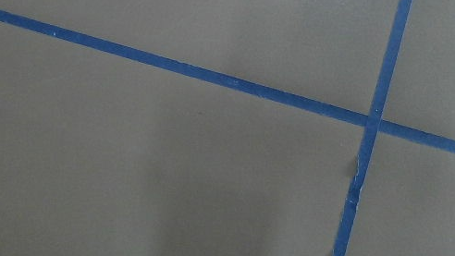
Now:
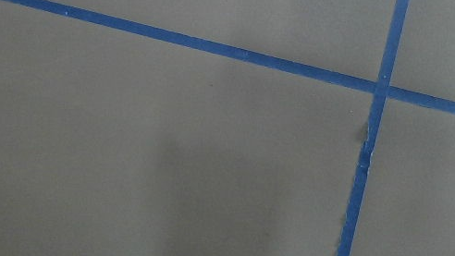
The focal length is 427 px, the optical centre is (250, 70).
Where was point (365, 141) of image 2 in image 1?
[355, 176]
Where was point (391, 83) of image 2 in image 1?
[383, 117]
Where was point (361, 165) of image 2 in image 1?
[350, 201]
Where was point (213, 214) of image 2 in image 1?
[198, 246]
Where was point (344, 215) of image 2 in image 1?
[331, 251]
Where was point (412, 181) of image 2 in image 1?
[402, 218]
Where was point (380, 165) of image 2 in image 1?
[369, 201]
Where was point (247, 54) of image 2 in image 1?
[237, 82]
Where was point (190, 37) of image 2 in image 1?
[180, 63]
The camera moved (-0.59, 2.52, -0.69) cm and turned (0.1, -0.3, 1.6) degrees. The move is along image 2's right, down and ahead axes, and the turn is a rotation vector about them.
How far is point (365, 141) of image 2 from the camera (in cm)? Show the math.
Same point in image 1: (355, 176)
Lens distortion: small
With the camera's turn undone = (355, 176) rotated by (-0.1, 0.3, -1.6) degrees = (360, 174)
Parallax in y = 174 - 141 = 33 px
Pixels from centre = 174 - 70 = 104 px
Depth = (focal length * move down - pixels from centre * move ahead) / parallax = (427 * 2.52 - 104 * (-0.69)) / 33 = (1076.04 - (-71.76)) / 33 = 1147.8 / 33 = 34.8 cm
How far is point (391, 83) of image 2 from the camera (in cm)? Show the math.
Same point in image 1: (383, 117)
Lens distortion: small
With the camera's turn undone = (383, 117) rotated by (-0.1, 0.3, -1.6) degrees = (387, 114)
Parallax in y = 114 - 83 = 31 px
Pixels from centre = 114 - 70 = 44 px
Depth = (focal length * move down - pixels from centre * move ahead) / parallax = (427 * 2.52 - 44 * (-0.69)) / 31 = (1076.04 - (-30.36)) / 31 = 1106.4 / 31 = 35.7 cm
